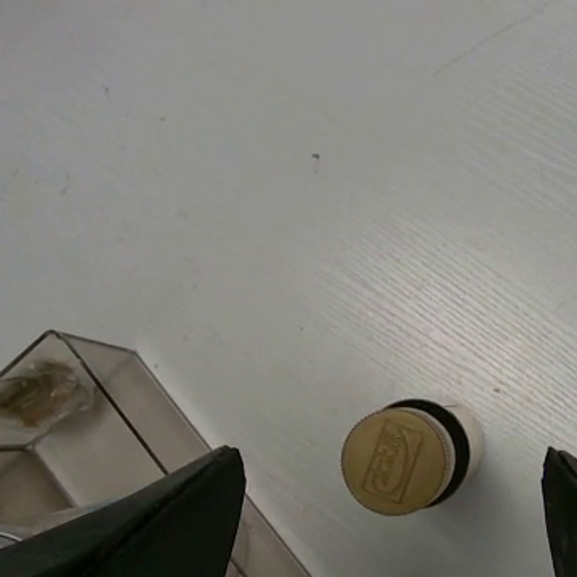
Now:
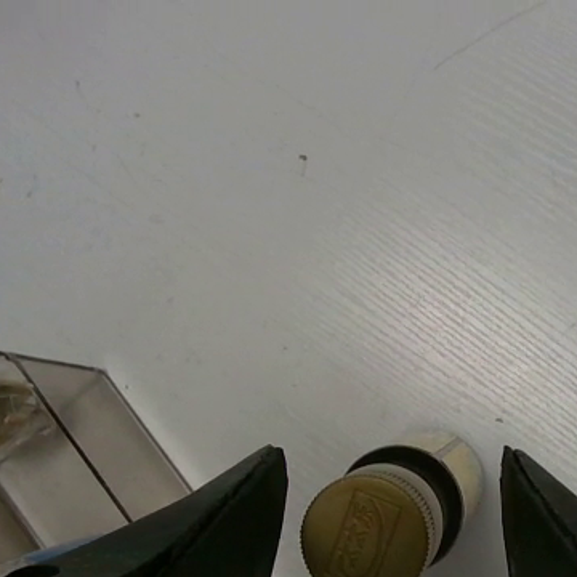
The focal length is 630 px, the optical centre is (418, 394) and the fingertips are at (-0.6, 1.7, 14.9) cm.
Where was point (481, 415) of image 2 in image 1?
[481, 387]
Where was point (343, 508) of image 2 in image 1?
[376, 437]
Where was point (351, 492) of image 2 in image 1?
[382, 423]
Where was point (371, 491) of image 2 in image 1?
[398, 421]
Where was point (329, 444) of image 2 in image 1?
[343, 415]
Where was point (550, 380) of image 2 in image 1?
[542, 354]
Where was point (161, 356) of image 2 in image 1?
[188, 338]
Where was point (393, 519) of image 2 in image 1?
[417, 445]
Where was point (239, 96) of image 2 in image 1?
[256, 100]
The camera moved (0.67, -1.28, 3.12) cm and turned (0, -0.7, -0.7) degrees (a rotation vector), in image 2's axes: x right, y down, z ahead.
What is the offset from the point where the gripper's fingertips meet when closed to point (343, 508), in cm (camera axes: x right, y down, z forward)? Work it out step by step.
In image 1: (376, 437)
Lens distortion: small
With the camera's turn undone = (376, 437) rotated by (0, 0.7, 0.7) degrees = (383, 436)
Disparity in y = 436 − 508 = -72 px
Pixels from centre = 436 − 394 = 42 px
Depth = (focal length × move down − pixels from centre × move ahead) / disparity = (630 × (-1.28) − 42 × 3.12) / (-72) = (-806.4 − 131.04) / (-72) = -937.44 / (-72) = 13.0 cm
Right of the camera = (x − centre x) × depth / focal length = (343 − 418) × 13.0 / 630 = -1.5 cm
Down from the camera = (y − centre y) × depth / focal length = (508 − 394) × 13.0 / 630 = 2.4 cm
Offset = (right, down, depth) − fingertips = (-1.5, 2.4, 13.0) − (-0.6, 1.7, 14.9) = (-0.9, 0.7, -1.9) cm
Between the fingers? maybe
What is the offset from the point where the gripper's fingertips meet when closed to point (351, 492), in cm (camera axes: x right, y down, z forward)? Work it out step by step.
In image 1: (382, 423)
Lens distortion: small
With the camera's turn undone = (382, 423) rotated by (0, 0.7, 0.7) degrees = (389, 423)
Disparity in y = 423 − 492 = -69 px
Pixels from centre = 423 − 394 = 29 px
Depth = (focal length × move down − pixels from centre × move ahead) / disparity = (630 × (-1.28) − 29 × 3.12) / (-69) = (-806.4 − 90.48) / (-69) = -896.88 / (-69) = 13.0 cm
Right of the camera = (x − centre x) × depth / focal length = (351 − 418) × 13.0 / 630 = -1.4 cm
Down from the camera = (y − centre y) × depth / focal length = (492 − 394) × 13.0 / 630 = 2.0 cm
Offset = (right, down, depth) − fingertips = (-1.4, 2.0, 13.0) − (-0.6, 1.7, 14.9) = (-0.8, 0.3, -1.9) cm
Between the fingers? maybe
